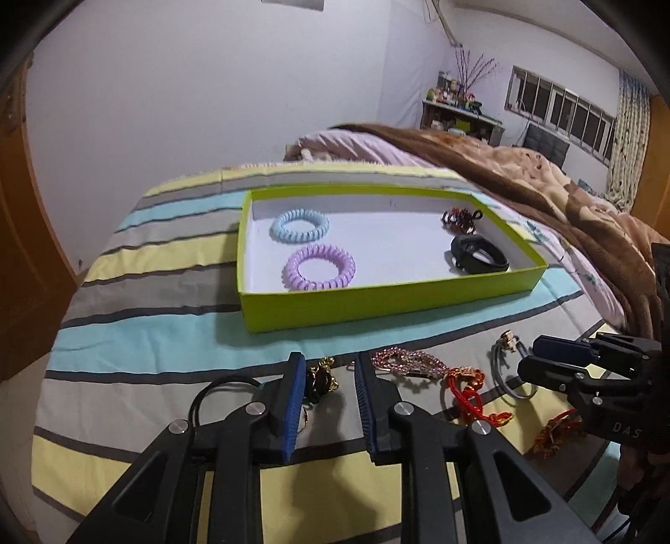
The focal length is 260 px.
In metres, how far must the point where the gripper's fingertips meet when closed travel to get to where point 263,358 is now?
0.043

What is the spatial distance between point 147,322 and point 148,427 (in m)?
0.079

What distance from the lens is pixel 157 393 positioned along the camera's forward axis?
4.64 inches

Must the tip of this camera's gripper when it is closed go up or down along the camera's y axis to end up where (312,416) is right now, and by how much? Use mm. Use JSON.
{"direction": "down", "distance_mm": 30}

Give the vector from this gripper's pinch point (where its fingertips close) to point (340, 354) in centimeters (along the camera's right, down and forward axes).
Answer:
(0.5, 0.2, 2.2)

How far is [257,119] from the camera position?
1045 mm

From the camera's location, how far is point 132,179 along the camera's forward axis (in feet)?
2.592

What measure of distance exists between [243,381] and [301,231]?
0.154 m

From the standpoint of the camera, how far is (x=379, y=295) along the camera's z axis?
0.505 feet

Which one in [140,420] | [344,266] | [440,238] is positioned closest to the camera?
[140,420]

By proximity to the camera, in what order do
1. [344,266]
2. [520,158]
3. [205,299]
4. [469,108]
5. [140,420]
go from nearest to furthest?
[140,420], [205,299], [344,266], [520,158], [469,108]

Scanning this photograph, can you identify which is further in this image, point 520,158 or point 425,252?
point 520,158

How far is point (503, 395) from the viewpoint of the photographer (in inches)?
5.27

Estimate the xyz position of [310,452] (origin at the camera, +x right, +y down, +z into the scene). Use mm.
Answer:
(-11, 79, 110)

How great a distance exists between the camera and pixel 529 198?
21.90 inches

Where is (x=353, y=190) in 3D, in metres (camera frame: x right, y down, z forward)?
(0.022, -0.110, 0.262)

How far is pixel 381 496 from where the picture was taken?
0.094 metres

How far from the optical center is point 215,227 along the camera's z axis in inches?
9.59

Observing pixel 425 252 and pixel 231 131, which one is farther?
pixel 231 131

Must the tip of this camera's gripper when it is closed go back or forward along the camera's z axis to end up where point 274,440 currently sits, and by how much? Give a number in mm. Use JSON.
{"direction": "back", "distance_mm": 64}

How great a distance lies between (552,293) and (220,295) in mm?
332

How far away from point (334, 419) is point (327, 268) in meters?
0.115

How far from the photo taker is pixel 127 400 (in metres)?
0.109

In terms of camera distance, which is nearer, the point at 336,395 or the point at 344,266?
the point at 336,395

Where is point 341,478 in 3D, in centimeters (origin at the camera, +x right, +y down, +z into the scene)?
(0.4, 9.0, 10.1)

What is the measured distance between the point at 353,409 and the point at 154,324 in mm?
146

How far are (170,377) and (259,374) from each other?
58 millimetres
